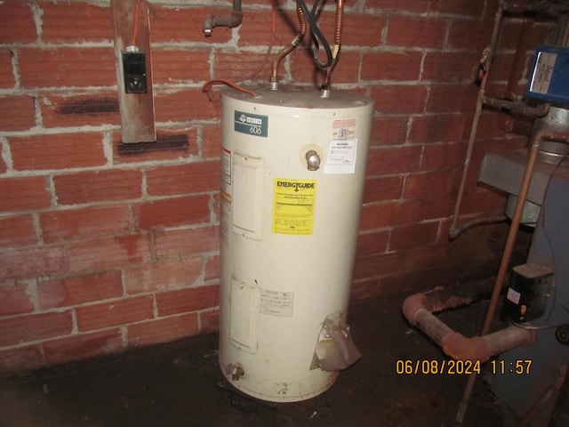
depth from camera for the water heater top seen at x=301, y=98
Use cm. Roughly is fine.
241
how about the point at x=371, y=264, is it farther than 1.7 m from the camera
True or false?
True
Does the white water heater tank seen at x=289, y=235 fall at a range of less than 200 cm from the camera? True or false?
False
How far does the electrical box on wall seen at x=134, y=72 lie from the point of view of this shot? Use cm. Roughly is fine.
250
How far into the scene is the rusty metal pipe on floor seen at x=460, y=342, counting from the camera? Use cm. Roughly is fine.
244
